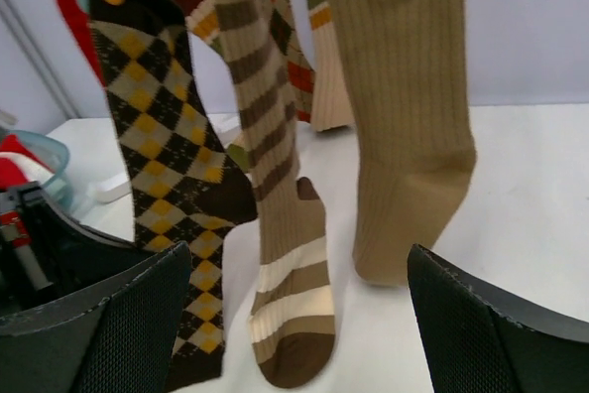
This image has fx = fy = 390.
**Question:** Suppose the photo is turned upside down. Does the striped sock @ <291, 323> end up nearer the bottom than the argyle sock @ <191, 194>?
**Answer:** No.

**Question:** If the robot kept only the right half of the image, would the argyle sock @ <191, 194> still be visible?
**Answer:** No.

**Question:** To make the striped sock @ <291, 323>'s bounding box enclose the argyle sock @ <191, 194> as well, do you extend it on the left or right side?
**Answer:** Left.

